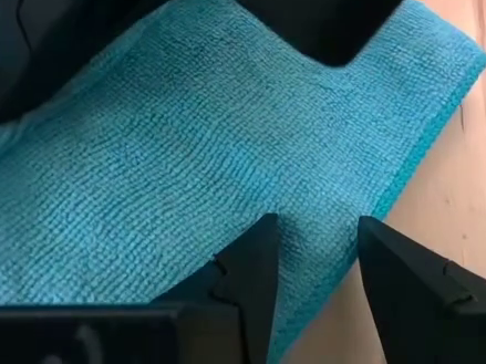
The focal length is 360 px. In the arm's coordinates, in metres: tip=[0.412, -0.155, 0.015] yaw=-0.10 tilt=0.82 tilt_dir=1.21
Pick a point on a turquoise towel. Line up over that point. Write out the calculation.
Turquoise towel: pixel (208, 132)
Going straight down, the gripper lands at: (317, 232)
Gap right in the picture ≈ -0.036 m
Gap up in the picture ≈ 0.032 m
Picture right, in the arm's axes = (cos(yaw), sin(yaw)) = (cos(-0.10), sin(-0.10)) = (0.995, -0.100)
Picture up, in the arm's axes = (-sin(yaw), cos(yaw)) = (0.100, 0.995)
Move = gap right × picture right + gap up × picture up = -0.036 × (0.995, -0.100) + 0.032 × (0.100, 0.995) = (-0.033, 0.035) m
New position = tip + move = (0.412, -0.155) + (-0.033, 0.035) = (0.379, -0.120) m
Distance to move = √((-0.033)² + 0.035²) = 0.048 m
Lined up before the move (within 0.02 m)? 0.048 ≥ 0.02, so no
